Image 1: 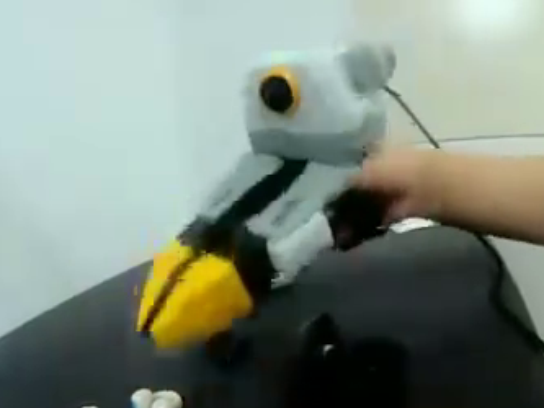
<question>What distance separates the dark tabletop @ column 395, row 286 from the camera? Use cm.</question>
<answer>27.5</answer>
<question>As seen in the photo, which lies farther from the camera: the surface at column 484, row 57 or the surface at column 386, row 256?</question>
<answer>surface at column 484, row 57</answer>
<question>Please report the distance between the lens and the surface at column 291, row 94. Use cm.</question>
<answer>17.2</answer>
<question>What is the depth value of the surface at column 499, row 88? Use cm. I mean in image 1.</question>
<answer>56.1</answer>
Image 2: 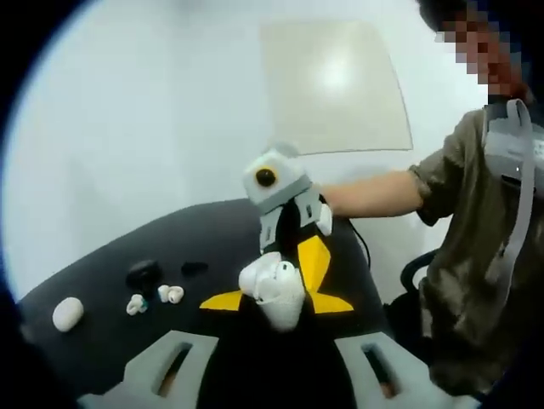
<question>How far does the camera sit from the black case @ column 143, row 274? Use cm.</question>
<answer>17.2</answer>
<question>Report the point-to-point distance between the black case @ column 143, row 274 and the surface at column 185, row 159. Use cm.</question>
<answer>74.6</answer>
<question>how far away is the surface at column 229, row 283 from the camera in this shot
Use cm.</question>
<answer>17.8</answer>
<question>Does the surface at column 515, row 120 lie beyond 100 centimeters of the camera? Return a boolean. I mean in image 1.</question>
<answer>false</answer>
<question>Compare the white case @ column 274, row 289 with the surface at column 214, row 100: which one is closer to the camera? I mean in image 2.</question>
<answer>white case @ column 274, row 289</answer>
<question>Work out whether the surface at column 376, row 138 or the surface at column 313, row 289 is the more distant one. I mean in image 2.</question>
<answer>surface at column 376, row 138</answer>
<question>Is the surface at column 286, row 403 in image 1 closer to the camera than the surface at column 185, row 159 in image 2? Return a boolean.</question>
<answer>true</answer>
